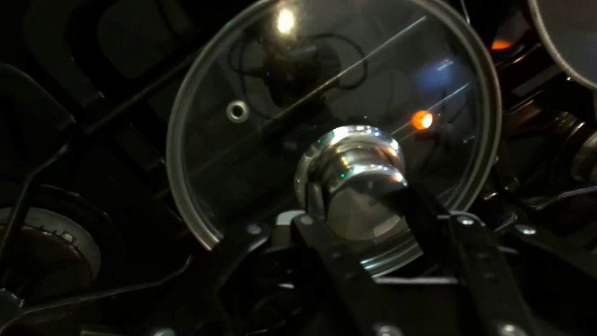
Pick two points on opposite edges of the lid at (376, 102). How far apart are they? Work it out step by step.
Real size ≈ 17.9 cm
Opposite edges: (168, 134), (496, 84)
Size in the image = √((496 - 168)² + (134 - 84)²) = 332 px
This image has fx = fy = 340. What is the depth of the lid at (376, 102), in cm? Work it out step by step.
Depth = focal length · real size / size in the image = 340 · 17.9 / 332 = 18.3 cm
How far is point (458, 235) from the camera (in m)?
0.114
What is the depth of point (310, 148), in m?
0.177
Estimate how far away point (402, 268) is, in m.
0.282
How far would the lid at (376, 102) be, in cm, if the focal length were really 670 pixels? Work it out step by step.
Depth = focal length · real size / size in the image = 670 · 17.9 / 332 = 36.1 cm
